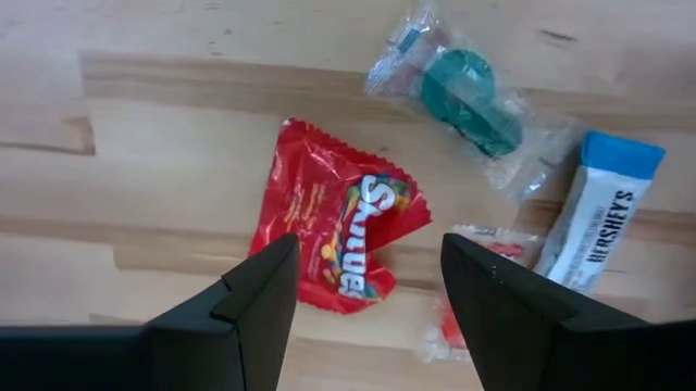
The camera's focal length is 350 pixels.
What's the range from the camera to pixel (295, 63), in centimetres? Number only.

13

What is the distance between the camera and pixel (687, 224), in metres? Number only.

0.15

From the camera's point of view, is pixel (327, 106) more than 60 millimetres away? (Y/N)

Y

